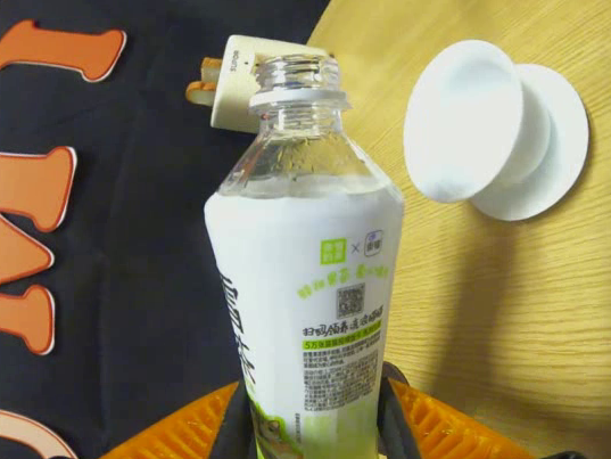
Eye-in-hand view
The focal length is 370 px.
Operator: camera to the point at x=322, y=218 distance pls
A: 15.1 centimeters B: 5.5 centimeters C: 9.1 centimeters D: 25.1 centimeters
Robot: C
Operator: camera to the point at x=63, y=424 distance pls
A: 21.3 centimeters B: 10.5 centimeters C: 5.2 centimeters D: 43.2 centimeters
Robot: D
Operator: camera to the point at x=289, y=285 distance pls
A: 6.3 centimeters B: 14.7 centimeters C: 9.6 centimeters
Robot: C
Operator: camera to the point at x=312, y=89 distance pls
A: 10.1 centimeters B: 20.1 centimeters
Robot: A
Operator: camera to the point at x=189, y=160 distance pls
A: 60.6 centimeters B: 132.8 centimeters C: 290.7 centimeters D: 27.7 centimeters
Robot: A
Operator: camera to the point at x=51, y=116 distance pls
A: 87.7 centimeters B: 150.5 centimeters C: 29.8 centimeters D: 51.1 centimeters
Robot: D
